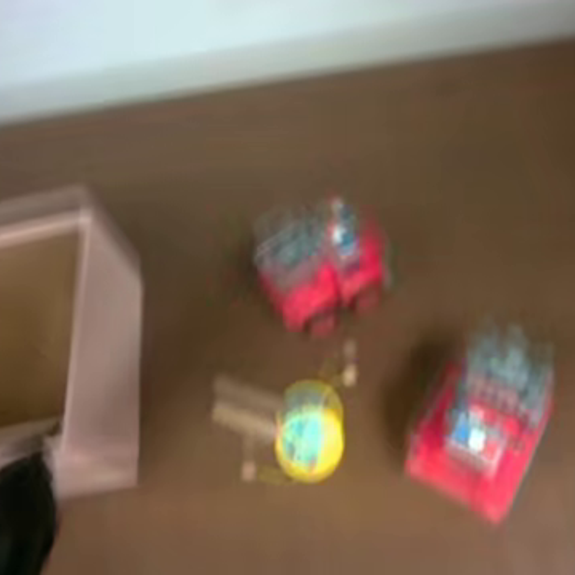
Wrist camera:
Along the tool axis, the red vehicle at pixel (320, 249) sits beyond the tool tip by 28.6 centimeters.
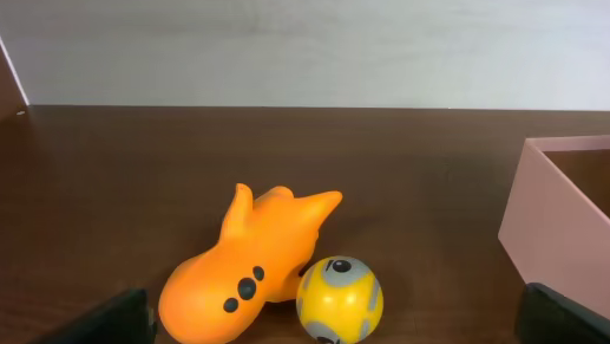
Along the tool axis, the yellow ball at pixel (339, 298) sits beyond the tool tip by 10.5 centimeters.
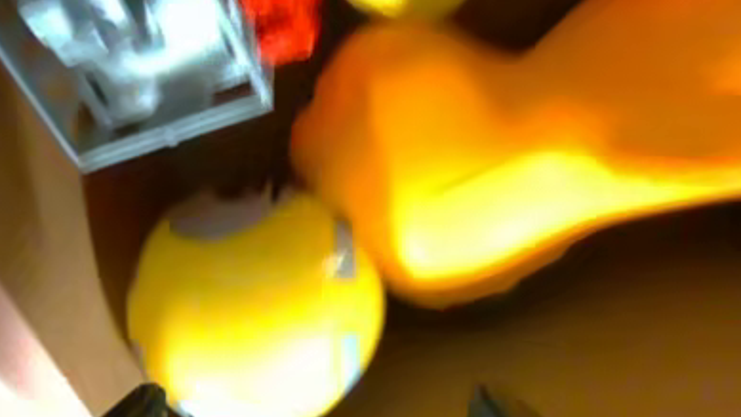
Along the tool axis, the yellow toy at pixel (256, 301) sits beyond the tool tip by 3.5 centimeters.
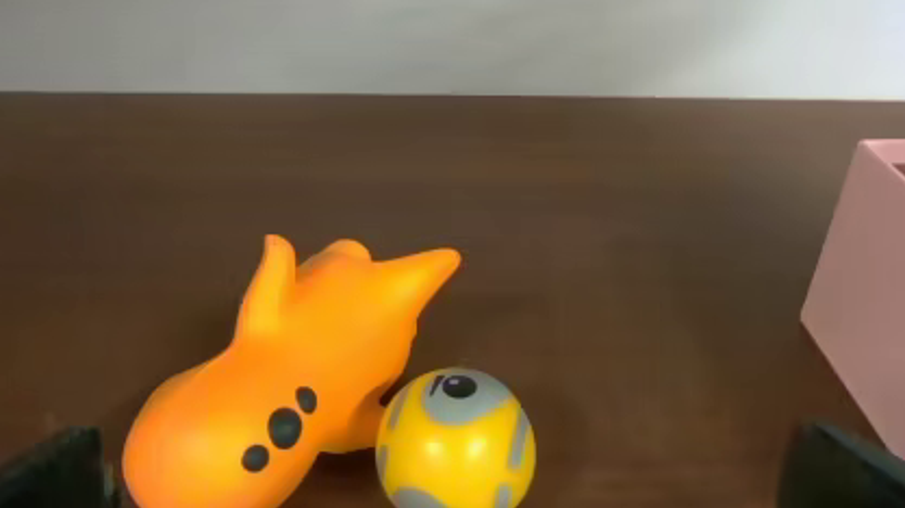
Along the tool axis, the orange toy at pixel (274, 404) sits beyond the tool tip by 12.2 centimeters.
